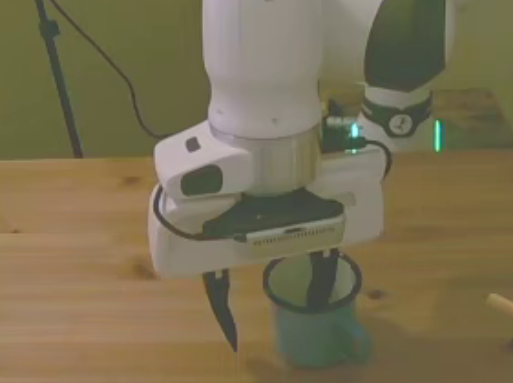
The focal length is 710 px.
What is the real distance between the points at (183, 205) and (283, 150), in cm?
8.8
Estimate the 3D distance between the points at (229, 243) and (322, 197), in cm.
8.5
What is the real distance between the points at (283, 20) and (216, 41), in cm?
5.0
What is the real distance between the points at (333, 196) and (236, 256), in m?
0.09
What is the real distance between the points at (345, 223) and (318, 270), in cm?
5.4
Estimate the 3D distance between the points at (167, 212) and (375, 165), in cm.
17.9
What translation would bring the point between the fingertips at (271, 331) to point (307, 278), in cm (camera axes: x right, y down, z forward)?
3.3, -5.1, -1.6
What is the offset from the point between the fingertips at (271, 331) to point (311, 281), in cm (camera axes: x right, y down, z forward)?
3.6, -4.8, -2.7
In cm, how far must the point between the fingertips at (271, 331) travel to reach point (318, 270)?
7.9
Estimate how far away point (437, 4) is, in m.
0.53
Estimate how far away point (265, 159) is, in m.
0.52
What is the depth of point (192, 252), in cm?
57.3
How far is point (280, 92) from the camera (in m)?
0.50
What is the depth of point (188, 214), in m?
0.56
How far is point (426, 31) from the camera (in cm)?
52.8
